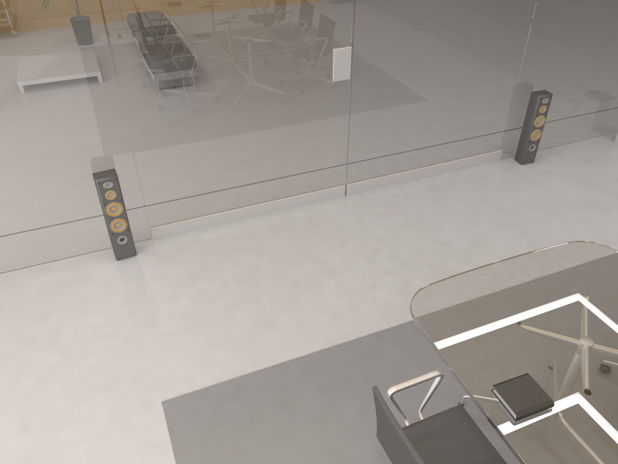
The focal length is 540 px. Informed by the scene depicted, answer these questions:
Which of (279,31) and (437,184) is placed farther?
(437,184)

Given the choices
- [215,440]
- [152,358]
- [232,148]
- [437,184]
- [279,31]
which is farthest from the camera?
[437,184]

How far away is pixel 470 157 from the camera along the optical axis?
5.15 meters

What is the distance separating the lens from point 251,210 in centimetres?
449

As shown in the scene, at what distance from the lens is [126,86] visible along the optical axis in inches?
140

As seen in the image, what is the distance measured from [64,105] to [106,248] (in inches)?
46.3

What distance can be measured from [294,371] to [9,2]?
8.84 feet

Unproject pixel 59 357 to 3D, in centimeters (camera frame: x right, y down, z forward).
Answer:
(-154, 78, 330)

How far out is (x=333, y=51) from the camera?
3990 mm

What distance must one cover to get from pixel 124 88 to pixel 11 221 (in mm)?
1249

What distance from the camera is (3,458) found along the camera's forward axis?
2.76 metres

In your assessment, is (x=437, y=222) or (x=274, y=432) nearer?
(x=274, y=432)

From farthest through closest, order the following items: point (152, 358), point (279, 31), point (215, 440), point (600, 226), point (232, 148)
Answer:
point (600, 226) > point (232, 148) > point (279, 31) > point (152, 358) > point (215, 440)

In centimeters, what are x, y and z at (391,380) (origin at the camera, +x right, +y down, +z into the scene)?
(48, 88, 315)

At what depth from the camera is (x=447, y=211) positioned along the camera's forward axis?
15.1 feet

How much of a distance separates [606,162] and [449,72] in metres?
2.03

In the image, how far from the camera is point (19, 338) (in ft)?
11.2

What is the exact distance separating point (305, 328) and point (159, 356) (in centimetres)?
93

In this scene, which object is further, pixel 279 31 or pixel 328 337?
pixel 279 31

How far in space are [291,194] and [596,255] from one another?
241cm

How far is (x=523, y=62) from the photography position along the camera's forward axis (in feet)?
15.7

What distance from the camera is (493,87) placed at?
4.79 m

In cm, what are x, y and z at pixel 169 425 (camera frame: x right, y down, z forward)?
(-76, 105, 291)
